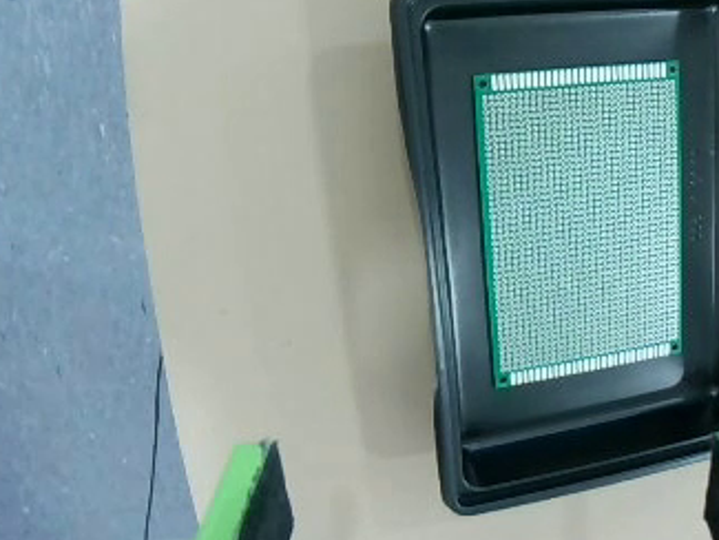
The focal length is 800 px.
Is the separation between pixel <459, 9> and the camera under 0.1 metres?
nope
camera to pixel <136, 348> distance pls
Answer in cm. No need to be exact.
122 centimetres.
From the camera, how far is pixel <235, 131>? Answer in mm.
I'd say 266 millimetres.
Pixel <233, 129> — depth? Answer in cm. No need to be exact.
The depth is 27 centimetres.
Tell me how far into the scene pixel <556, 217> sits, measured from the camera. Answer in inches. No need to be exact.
11 inches.
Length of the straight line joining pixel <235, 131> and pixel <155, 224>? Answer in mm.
Somewhere around 43 millimetres.
